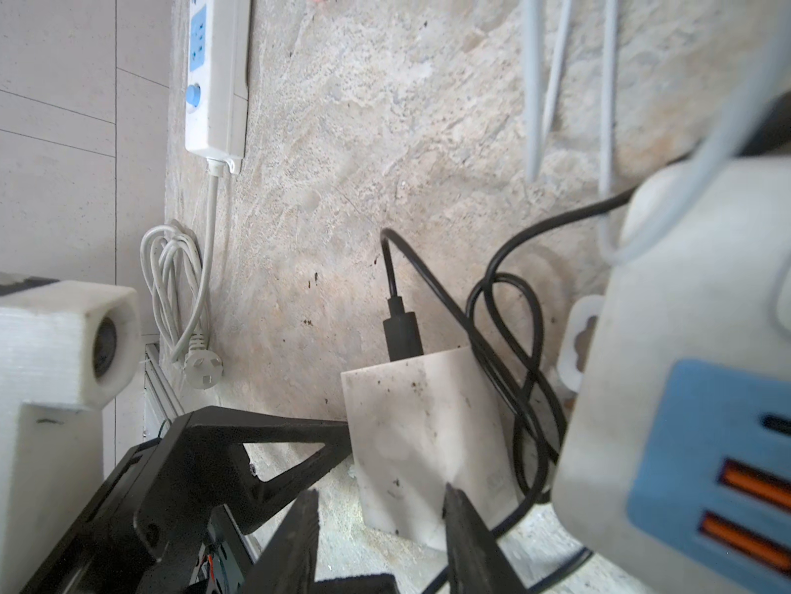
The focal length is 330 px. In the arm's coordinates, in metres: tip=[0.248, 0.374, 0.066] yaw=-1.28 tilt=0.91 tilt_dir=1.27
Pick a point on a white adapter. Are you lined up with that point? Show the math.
White adapter: pixel (218, 42)
Going straight down, the gripper lands at: (415, 488)
Error right in the image ≈ -0.173 m
Error up in the image ≈ 0.226 m
Image right, in the arm's axes = (cos(yaw), sin(yaw)) = (cos(-1.28), sin(-1.28)) = (0.287, -0.958)
Image up, in the arm's axes = (-sin(yaw), cos(yaw)) = (0.958, 0.287)
Move = error right * image right + error up * image up = -0.173 * (0.287, -0.958) + 0.226 * (0.958, 0.287) = (0.167, 0.231) m
Goal = tip + move = (0.248, 0.374) + (0.167, 0.231) = (0.415, 0.605) m
Distance to move = sqrt(0.167^2 + 0.231^2) = 0.285 m
Lined up (within 0.02 m)? 0.285 >= 0.02, so no
